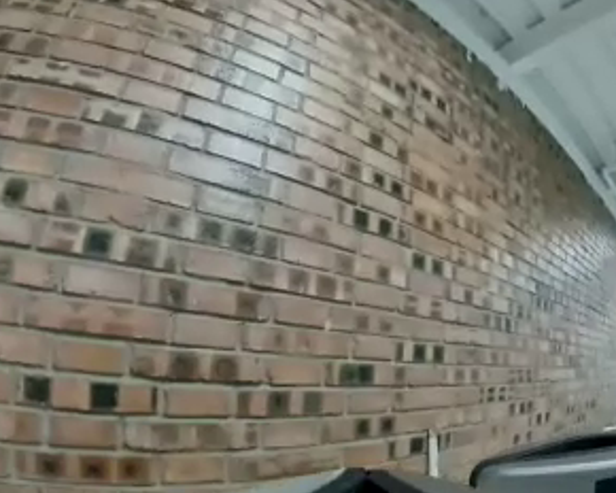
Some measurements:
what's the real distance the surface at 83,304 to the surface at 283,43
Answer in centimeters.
Straight line: 71.7 centimeters.

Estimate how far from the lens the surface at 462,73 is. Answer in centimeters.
Somewhere near 116.2 centimeters.

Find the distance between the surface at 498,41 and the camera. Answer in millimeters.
Roughly 1580 millimeters from the viewpoint.

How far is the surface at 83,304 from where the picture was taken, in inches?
Its depth is about 18.1 inches.

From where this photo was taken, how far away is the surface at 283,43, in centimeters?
Roughly 76.7 centimeters.

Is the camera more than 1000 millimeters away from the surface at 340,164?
no

